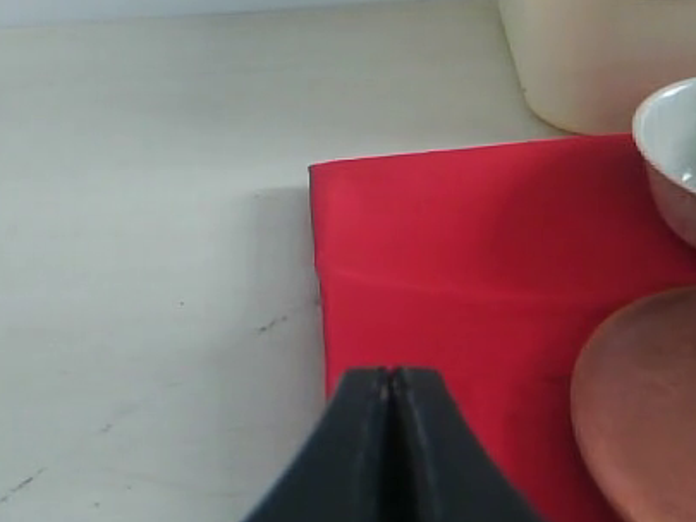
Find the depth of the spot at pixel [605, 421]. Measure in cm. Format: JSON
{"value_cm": 30.6}
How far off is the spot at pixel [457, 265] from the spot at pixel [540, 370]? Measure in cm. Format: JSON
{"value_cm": 7.3}
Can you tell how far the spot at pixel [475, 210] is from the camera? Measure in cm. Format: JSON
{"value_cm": 42.3}
